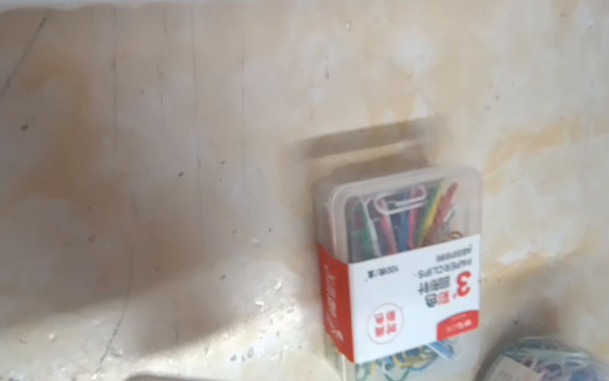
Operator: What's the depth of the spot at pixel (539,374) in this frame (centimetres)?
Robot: It's roughly 17.7 cm from the lens.
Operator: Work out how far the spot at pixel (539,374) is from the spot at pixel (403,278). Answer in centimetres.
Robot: I get 8.5 cm.
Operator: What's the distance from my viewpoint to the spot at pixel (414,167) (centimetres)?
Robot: Roughly 16.2 cm from the viewpoint.
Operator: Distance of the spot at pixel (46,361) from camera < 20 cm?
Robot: yep
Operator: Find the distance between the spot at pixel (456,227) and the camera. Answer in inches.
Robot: 5.7 in or so.
